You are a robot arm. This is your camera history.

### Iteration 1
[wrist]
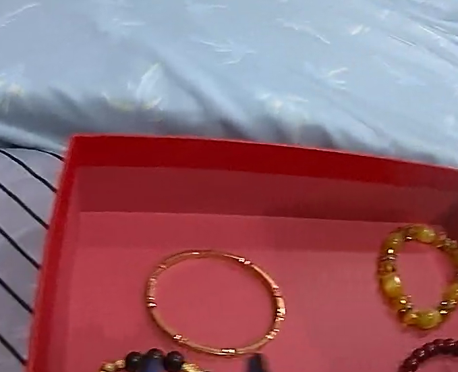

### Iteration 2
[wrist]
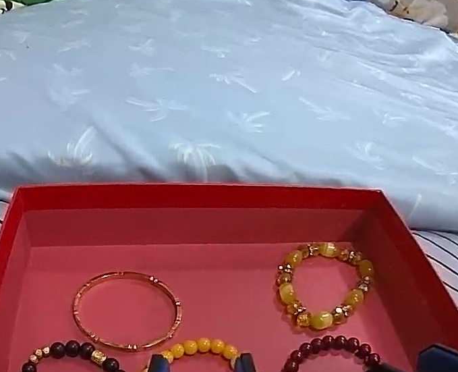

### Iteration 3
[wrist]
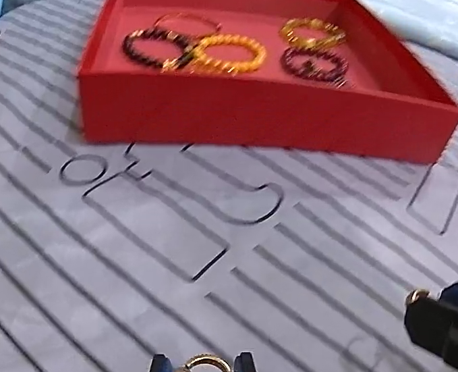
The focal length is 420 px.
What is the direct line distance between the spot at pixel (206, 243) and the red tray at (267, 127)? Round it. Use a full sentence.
distance from the spot at pixel (206, 243) to the red tray at (267, 127) is roughly 3 inches
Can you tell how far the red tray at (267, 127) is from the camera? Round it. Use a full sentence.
The range from the camera to the red tray at (267, 127) is 10 inches.
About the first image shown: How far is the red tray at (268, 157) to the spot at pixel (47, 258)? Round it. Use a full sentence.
A straight line from the red tray at (268, 157) to the spot at pixel (47, 258) would be 4 inches long.
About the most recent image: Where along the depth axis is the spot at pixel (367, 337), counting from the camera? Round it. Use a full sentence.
The spot at pixel (367, 337) lies at roughly 7 inches from the camera.
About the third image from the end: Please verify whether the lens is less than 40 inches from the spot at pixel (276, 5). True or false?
true
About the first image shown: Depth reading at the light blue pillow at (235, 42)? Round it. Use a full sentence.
The light blue pillow at (235, 42) is at a depth of 12 inches.
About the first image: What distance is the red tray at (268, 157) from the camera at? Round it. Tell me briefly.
The red tray at (268, 157) sits 8 inches from the camera.
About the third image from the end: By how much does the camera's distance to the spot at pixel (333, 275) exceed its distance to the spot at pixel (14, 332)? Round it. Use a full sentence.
How much farther the spot at pixel (333, 275) is than the spot at pixel (14, 332) from the camera: 2 inches.
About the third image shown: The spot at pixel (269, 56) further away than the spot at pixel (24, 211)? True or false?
true
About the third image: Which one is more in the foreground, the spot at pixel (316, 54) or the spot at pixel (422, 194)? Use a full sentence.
In the depth comparison of the spot at pixel (316, 54) and the spot at pixel (422, 194), the closer one is the spot at pixel (422, 194).
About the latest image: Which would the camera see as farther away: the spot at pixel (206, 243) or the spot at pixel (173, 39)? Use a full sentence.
Of the spot at pixel (206, 243) and the spot at pixel (173, 39), the one farther from the camera is the spot at pixel (173, 39).
